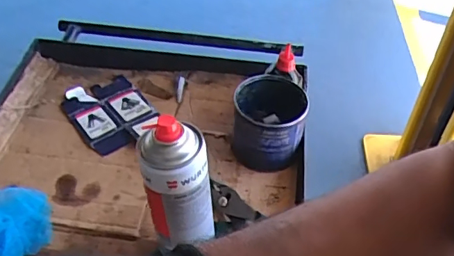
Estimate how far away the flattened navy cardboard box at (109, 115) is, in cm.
76.5
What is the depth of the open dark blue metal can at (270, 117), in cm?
70.2
